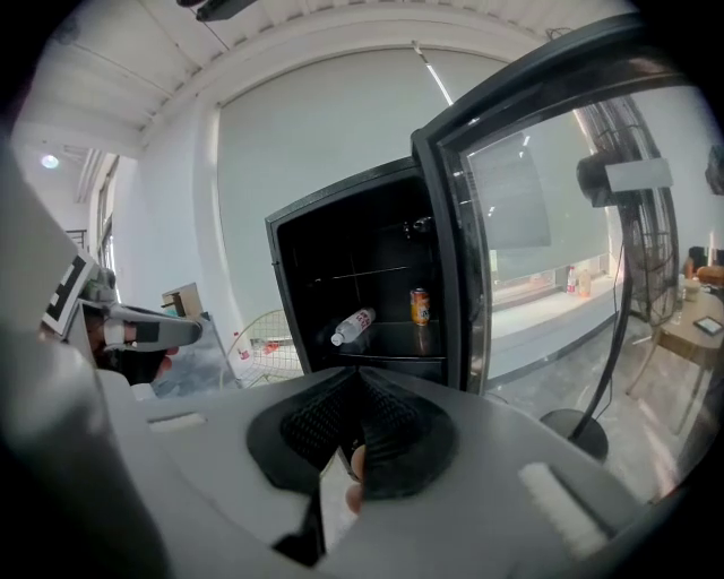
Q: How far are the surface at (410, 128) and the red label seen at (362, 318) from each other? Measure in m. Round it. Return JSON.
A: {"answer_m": 1.07}
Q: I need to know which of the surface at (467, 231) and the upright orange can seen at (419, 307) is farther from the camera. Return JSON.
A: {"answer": "upright orange can seen at (419, 307)"}
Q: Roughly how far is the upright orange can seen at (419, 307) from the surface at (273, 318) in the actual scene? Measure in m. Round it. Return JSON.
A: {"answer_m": 0.99}
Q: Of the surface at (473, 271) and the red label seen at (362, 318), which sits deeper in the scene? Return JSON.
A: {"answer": "red label seen at (362, 318)"}
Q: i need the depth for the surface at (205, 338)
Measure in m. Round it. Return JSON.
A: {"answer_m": 0.82}
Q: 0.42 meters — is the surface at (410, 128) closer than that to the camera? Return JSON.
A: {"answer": false}
